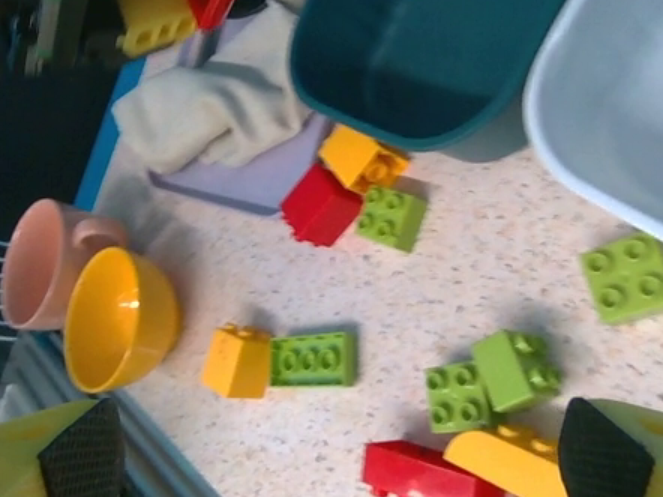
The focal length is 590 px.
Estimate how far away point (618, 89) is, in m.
0.270
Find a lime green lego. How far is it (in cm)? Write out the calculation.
Location: (627, 274)
Edges: (618, 240), (643, 315)
Span in pixels = √((643 - 618)² + (315 - 240)²) = 79 px
True span ≈ 3.3 cm
Distance from the camera = focal length · true span / span in pixels = 590 · 3.3 / 79 = 24.6 cm
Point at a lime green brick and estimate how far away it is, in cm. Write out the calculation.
Location: (518, 377)
Edges: (501, 330), (531, 406)
Span in pixels = √((531 - 501)² + (406 - 330)²) = 82 px
True span ≈ 3.4 cm
Distance from the camera = focal length · true span / span in pixels = 590 · 3.4 / 82 = 24.5 cm
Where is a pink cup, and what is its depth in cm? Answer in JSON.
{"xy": [32, 287], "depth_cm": 55.3}
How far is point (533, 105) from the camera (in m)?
0.239
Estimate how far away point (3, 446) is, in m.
0.073
